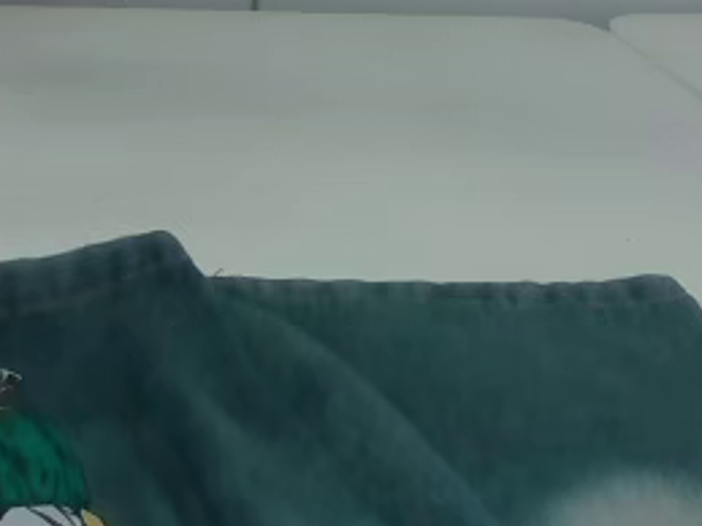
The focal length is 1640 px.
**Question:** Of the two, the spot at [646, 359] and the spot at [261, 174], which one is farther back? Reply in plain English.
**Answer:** Probably the spot at [261, 174].

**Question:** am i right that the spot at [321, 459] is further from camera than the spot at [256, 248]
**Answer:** No.

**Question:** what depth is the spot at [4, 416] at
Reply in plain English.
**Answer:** I'd say 48.1 cm.

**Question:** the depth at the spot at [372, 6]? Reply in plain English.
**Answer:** About 90.1 cm.

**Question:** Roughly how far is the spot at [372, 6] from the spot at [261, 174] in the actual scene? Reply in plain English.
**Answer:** The distance is about 25.9 cm.

